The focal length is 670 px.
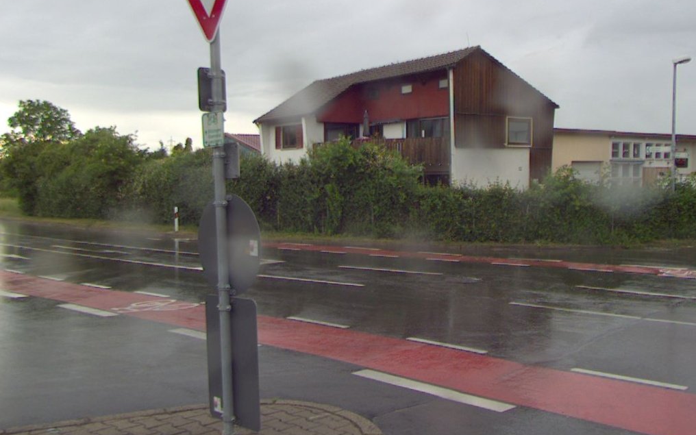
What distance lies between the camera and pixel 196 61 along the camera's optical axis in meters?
3.88

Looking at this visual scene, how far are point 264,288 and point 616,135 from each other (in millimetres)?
24279

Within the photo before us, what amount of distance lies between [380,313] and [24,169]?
2891 cm

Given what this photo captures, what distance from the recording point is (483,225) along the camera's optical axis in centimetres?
2320

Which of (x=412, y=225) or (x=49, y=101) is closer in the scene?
(x=412, y=225)

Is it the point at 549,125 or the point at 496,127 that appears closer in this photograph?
the point at 496,127

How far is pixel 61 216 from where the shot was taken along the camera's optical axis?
123 feet

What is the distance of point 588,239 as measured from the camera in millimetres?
22842

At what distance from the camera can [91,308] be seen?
941cm

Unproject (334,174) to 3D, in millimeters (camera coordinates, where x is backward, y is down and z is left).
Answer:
(-26796, -1644, 552)

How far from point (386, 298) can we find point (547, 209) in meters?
6.32

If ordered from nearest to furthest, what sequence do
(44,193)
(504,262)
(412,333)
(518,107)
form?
(412,333) < (504,262) < (518,107) < (44,193)

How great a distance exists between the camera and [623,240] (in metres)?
22.9

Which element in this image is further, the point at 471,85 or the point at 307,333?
the point at 471,85

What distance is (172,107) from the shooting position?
3868mm

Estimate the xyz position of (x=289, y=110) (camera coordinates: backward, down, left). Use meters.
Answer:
(-38.15, -5.83, 3.35)

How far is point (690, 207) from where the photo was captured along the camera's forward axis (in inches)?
969

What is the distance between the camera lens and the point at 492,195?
23191 millimetres

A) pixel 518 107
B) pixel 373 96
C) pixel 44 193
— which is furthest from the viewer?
pixel 44 193

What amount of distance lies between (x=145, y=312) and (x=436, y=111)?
27478 millimetres

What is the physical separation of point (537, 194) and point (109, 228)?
21.1 meters

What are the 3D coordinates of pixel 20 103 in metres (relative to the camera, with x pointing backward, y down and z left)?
(-73.45, -12.27, 36.50)

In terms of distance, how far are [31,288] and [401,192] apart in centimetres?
1492
